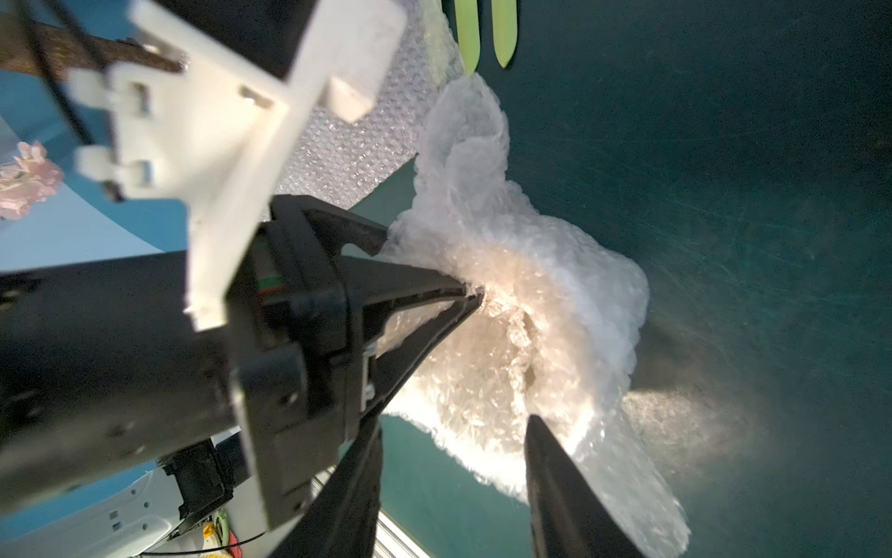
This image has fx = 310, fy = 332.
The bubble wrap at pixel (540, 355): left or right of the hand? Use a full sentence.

Horizontally, the bubble wrap at pixel (540, 355) is offset from the gripper to the right.

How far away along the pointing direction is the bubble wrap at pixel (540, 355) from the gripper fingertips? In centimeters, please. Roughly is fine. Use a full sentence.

The forward offset of the bubble wrap at pixel (540, 355) from the gripper's fingertips along the gripper's pointing direction is 3 cm.

